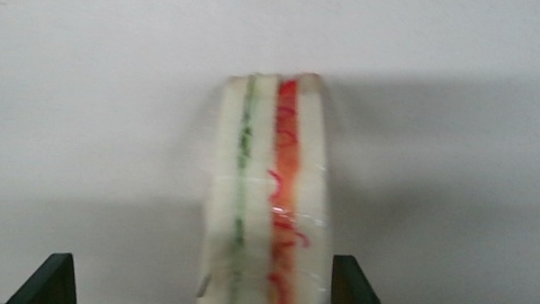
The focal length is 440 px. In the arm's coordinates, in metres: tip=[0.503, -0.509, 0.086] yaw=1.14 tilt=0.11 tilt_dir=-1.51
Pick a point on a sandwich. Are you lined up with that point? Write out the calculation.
Sandwich: at (264, 226)
Where the gripper would land: (211, 246)
Offset right in the picture ≈ 0.021 m
Offset up in the picture ≈ 0.009 m
Picture right, in the arm's axes = (cos(yaw), sin(yaw)) = (cos(1.14), sin(1.14)) = (0.418, 0.909)
Picture up, in the arm's axes = (-sin(yaw), cos(yaw)) = (-0.909, 0.418)
Move = offset right × picture right + offset up × picture up = 0.021 × (0.418, 0.909) + 0.009 × (-0.909, 0.418) = (0.001, 0.023) m
Goal = tip + move = (0.503, -0.509) + (0.001, 0.023) = (0.504, -0.486) m
Length of the move = √(0.001² + 0.023²) = 0.023 m
Lined up (within 0.02 m)? 0.023 ≥ 0.02, so no
